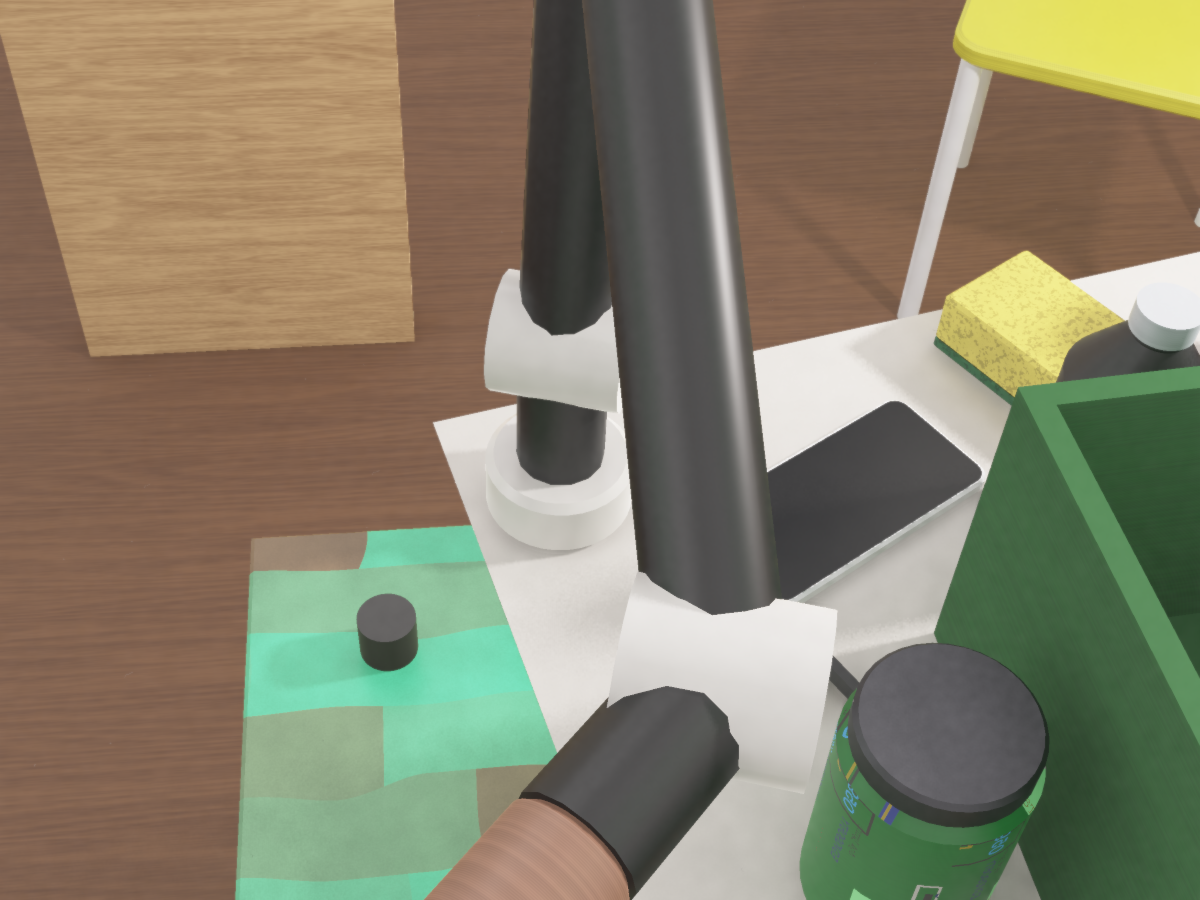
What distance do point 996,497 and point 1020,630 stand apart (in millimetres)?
56

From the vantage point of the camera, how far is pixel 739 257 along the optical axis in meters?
0.497

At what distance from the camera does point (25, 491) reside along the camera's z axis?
1.972 meters

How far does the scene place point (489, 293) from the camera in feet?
7.373

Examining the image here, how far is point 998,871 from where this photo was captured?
603 mm

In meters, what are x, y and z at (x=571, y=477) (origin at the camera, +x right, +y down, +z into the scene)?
(-0.014, 0.013, 0.763)

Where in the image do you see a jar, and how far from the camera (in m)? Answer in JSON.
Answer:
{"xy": [926, 780], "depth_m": 0.561}

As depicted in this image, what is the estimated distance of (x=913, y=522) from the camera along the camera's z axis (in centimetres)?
79.5

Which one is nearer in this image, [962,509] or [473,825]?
[473,825]

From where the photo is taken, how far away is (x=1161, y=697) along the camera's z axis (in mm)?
547

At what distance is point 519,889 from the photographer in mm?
415

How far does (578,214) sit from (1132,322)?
0.819ft

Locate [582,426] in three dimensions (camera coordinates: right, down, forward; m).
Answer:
(-0.008, -0.011, 0.739)

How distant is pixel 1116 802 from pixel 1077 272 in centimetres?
185.5

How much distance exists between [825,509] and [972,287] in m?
0.167

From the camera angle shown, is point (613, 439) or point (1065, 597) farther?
point (613, 439)

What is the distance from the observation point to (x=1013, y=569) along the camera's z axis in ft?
2.162
